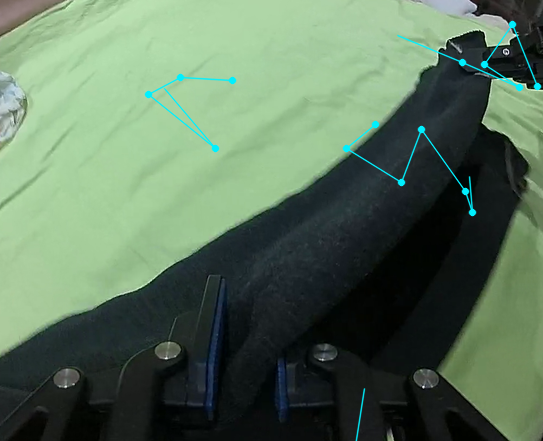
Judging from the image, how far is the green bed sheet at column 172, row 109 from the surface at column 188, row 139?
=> 4.5 cm
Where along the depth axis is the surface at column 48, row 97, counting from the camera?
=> 29.9 cm
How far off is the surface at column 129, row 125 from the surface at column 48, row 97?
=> 12.9 cm
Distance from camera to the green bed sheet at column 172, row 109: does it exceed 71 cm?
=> no
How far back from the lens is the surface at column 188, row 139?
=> 27.8 cm
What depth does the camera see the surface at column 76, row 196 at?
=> 25.0 cm
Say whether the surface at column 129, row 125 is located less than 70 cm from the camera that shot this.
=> yes
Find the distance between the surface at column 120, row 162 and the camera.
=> 26.6 cm
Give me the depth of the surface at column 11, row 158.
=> 26.1 cm
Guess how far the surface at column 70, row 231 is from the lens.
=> 23.4 cm
